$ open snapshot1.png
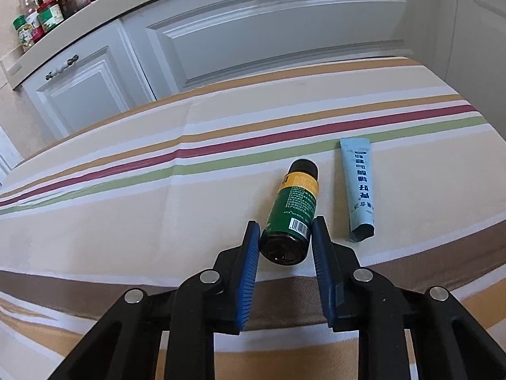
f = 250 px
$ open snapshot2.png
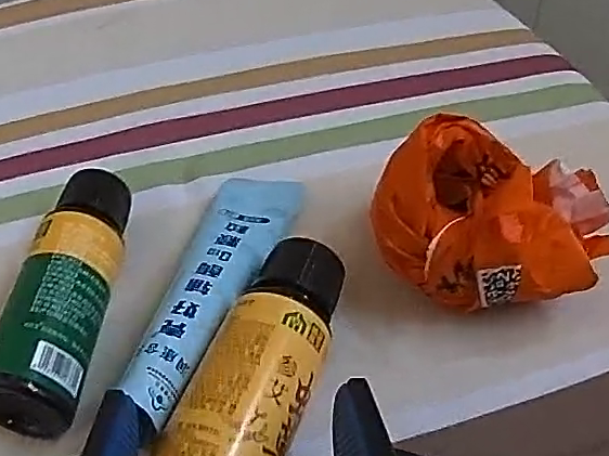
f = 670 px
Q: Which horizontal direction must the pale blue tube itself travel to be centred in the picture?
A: right
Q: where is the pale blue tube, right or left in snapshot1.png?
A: right
